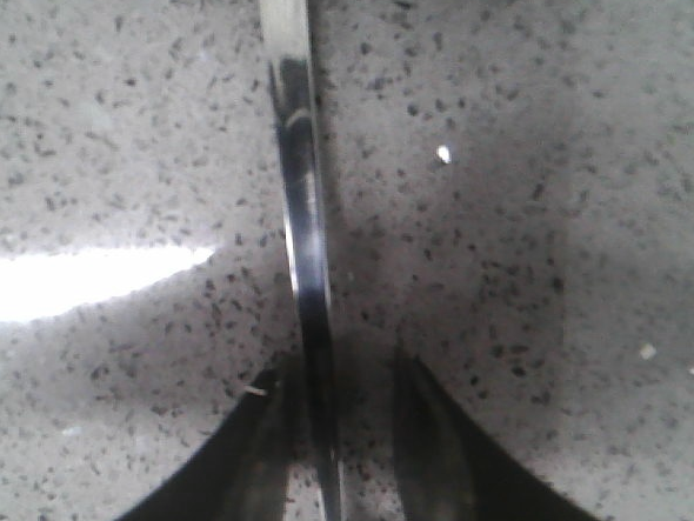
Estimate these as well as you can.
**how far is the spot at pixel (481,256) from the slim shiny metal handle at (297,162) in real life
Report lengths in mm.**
It comes to 44 mm.

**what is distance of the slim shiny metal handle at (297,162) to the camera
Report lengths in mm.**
Roughly 113 mm from the viewpoint.

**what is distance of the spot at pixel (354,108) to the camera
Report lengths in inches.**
Its depth is about 4.5 in.

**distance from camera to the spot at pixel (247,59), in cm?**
The camera is 11.0 cm from the spot at pixel (247,59).

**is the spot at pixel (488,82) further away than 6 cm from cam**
Yep.

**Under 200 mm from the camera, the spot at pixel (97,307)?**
Yep.

